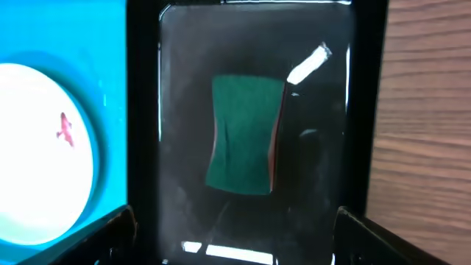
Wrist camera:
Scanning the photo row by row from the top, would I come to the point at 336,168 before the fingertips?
Yes.
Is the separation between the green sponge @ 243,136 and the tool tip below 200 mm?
Yes.
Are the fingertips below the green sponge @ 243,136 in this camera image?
Yes.
